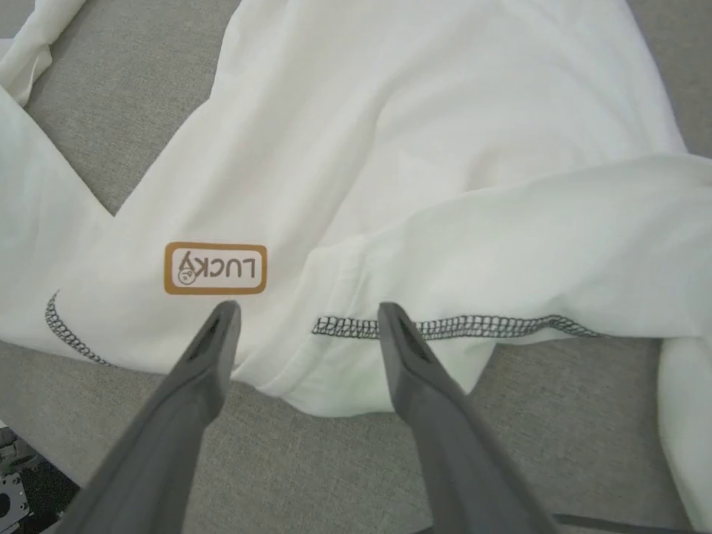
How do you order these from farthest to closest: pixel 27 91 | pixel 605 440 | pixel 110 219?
1. pixel 27 91
2. pixel 110 219
3. pixel 605 440

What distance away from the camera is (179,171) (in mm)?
188

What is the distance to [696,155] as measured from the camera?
19.0 cm

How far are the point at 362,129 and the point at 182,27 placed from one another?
0.531 ft

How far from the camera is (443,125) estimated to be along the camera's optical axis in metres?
0.196

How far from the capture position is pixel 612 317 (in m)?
0.165

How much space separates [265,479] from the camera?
161mm

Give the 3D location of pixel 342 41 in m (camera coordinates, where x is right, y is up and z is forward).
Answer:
(-0.009, 0.139, 0.223)

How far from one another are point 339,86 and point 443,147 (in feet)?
0.232

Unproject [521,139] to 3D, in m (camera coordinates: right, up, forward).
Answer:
(0.081, 0.063, 0.191)

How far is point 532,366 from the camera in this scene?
17.0cm

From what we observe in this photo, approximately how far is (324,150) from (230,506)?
179 mm

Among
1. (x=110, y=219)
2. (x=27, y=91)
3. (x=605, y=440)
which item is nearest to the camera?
(x=605, y=440)

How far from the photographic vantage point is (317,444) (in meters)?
0.163

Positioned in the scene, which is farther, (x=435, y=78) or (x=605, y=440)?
(x=435, y=78)

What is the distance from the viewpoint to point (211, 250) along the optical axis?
173mm

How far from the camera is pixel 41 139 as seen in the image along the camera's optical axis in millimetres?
211

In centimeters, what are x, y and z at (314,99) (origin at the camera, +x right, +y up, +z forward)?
(-2.4, 9.5, 20.6)

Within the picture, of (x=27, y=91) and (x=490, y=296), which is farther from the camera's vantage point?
(x=27, y=91)

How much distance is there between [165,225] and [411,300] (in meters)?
0.126

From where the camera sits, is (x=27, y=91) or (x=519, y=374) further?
(x=27, y=91)

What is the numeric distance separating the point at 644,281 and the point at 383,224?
0.371 feet

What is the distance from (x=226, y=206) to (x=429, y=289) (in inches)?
4.29
